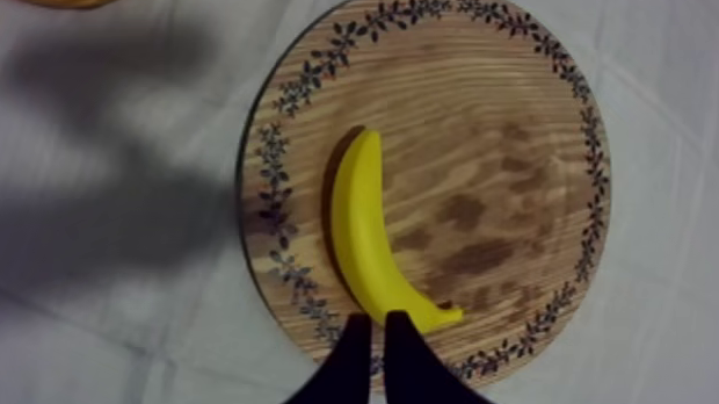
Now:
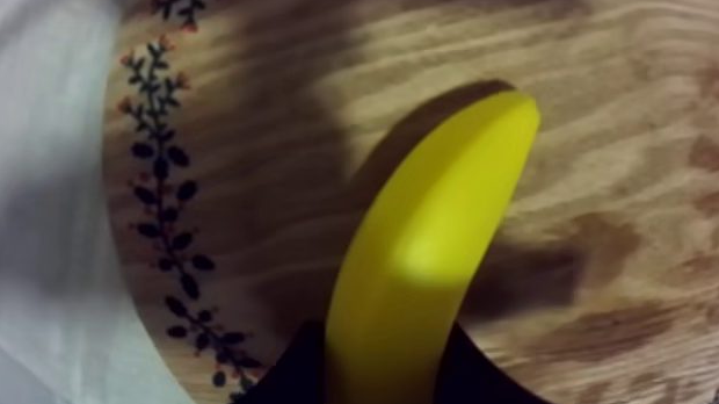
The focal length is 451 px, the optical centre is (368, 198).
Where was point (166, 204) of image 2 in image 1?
[276, 200]
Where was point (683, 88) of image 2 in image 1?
[494, 135]
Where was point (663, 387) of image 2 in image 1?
[520, 291]
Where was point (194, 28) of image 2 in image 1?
[293, 117]
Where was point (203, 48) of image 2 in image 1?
[298, 126]
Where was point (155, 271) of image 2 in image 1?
[267, 236]
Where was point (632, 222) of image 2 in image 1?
[479, 198]
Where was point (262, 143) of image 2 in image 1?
[323, 169]
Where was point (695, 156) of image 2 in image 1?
[504, 165]
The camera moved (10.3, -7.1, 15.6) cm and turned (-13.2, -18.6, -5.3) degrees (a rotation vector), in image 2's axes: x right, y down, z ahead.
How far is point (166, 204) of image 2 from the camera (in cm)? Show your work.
In image 1: (276, 200)
Lens distortion: too large to triangulate
Estimated depth: about 13.5 cm
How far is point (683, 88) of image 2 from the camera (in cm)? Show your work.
In image 1: (494, 135)
Lens distortion: too large to triangulate
Estimated depth: about 12.5 cm
